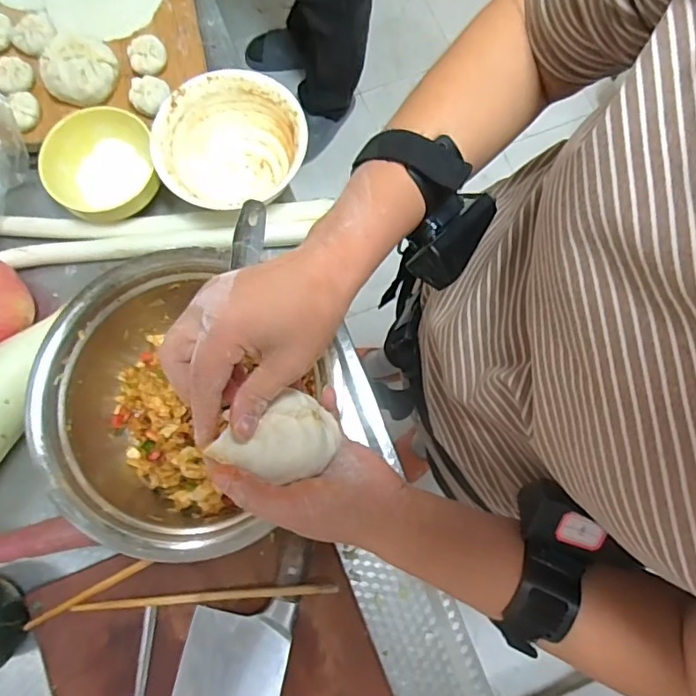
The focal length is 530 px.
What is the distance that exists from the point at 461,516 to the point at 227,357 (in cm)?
17.4

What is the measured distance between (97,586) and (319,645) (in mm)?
203

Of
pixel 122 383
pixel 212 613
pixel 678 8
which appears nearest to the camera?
pixel 678 8

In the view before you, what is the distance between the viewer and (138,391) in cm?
52.0

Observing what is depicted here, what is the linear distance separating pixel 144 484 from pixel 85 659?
0.497ft

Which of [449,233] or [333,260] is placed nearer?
[333,260]

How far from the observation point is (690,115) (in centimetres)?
20.7

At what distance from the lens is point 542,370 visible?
28.2cm

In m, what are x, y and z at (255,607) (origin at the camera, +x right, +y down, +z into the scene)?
(-0.080, 0.224, 0.459)

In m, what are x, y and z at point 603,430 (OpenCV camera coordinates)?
(0.116, 0.037, 0.241)

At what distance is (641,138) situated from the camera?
217mm

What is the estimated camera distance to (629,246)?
223 mm

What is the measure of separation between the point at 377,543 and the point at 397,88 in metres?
1.571

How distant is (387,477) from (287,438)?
0.072 metres

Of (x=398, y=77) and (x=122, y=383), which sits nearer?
(x=122, y=383)

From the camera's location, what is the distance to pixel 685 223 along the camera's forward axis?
0.206 metres

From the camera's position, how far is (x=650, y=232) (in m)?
0.215

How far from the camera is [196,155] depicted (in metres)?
0.566

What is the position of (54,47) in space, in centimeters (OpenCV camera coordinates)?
(-30.5, -31.2, 55.2)

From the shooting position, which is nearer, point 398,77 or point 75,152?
point 75,152

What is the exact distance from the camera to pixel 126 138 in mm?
584

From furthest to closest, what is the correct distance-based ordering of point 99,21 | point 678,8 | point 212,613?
point 99,21, point 212,613, point 678,8

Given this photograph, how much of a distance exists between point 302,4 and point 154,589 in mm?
1222
